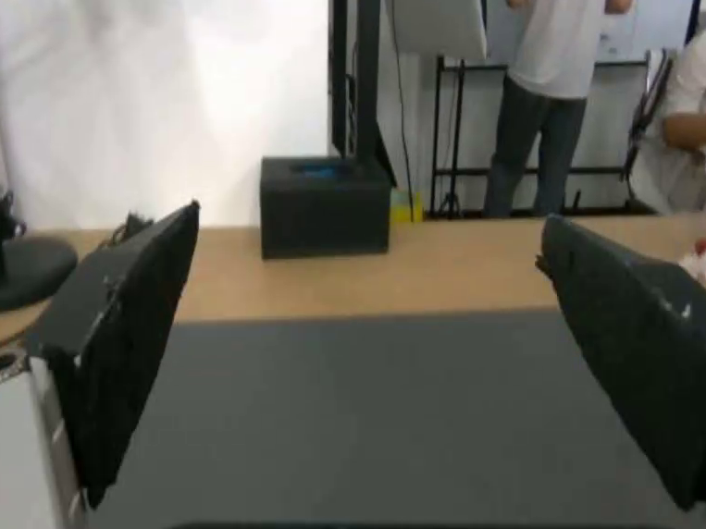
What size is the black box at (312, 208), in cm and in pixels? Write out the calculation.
Real size: about 19.4 cm
Endpoints: (261, 208), (389, 208)
Size in the image = 389 - 261 = 128 px
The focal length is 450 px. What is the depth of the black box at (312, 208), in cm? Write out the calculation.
Depth = focal length * real size / size in the image = 450 * 19.4 / 128 = 68.2 cm
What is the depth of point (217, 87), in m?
0.750
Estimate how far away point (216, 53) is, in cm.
73.7
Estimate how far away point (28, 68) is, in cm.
72.8
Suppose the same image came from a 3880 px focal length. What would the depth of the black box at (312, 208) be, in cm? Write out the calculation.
Depth = focal length * real size / size in the image = 3880 * 19.4 / 128 = 588.1 cm
